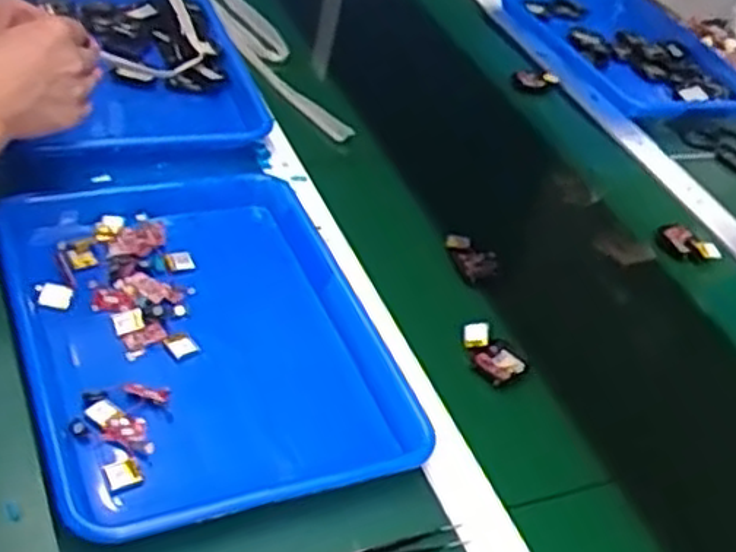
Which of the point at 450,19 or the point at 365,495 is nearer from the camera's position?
the point at 365,495

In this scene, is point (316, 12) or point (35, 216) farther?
point (316, 12)

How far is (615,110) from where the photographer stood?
109.7 centimetres

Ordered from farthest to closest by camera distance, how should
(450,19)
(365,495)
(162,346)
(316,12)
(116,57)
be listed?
(316,12) → (450,19) → (116,57) → (162,346) → (365,495)

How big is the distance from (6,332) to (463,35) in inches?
28.80

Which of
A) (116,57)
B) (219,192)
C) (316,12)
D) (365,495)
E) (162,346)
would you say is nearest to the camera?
(365,495)

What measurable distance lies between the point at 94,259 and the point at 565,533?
403 millimetres

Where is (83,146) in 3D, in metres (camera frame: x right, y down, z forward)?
(-0.246, -0.112, 0.787)

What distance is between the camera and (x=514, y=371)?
0.708 m

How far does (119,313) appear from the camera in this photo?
2.184ft

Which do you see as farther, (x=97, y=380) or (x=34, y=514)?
(x=34, y=514)

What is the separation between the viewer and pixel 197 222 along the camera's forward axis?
764mm

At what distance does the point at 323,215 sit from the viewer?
32.10 inches

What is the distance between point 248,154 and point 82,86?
0.209 meters

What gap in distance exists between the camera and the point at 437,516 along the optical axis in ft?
1.908

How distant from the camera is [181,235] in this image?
0.743m

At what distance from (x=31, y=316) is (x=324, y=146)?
0.361 m

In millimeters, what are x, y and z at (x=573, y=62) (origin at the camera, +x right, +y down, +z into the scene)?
(255, -266, 1148)

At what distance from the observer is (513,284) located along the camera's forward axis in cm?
175.5

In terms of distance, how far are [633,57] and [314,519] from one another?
0.792 meters

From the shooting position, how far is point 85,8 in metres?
0.963

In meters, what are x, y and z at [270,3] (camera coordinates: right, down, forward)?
(-0.140, -0.392, 1.321)

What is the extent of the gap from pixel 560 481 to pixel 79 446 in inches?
12.92
